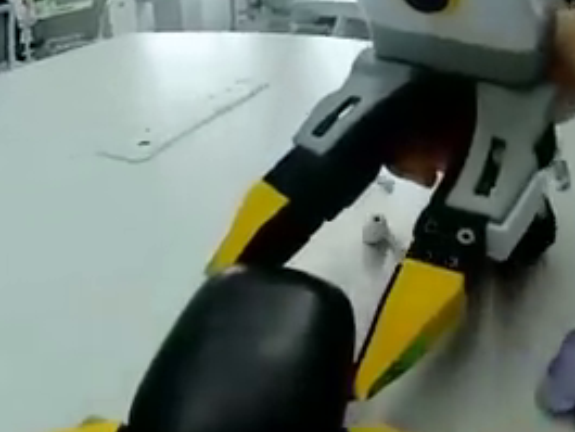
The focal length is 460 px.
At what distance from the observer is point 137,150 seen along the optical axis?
15.06 inches

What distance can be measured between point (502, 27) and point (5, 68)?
2204 millimetres

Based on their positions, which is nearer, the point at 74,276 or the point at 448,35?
the point at 448,35

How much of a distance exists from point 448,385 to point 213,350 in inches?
4.49

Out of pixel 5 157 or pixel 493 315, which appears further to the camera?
pixel 5 157

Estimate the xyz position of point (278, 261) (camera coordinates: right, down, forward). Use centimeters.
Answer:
(-0.3, 1.8, 18.5)

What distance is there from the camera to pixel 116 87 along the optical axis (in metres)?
0.590

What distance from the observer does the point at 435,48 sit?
163mm

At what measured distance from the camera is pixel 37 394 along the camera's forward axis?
0.162m

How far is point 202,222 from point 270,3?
184.17 inches

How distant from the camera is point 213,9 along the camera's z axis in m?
4.725

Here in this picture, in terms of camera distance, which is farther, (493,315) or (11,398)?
(493,315)

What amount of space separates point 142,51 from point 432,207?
84.6 centimetres

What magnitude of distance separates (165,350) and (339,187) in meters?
0.099

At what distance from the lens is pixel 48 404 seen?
15.8 centimetres

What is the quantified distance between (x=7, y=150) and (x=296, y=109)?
311mm

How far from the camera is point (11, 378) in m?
0.167

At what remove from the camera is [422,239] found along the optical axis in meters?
0.142

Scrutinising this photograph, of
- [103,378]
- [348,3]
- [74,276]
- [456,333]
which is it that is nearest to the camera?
[103,378]

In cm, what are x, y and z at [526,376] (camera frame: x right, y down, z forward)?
(11.0, 7.2, 17.9)

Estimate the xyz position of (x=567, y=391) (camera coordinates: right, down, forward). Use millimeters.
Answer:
(115, 70, 150)

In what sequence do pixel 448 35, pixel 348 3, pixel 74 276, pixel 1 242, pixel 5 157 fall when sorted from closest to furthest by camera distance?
pixel 448 35 < pixel 74 276 < pixel 1 242 < pixel 5 157 < pixel 348 3

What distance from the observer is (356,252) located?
0.261 metres
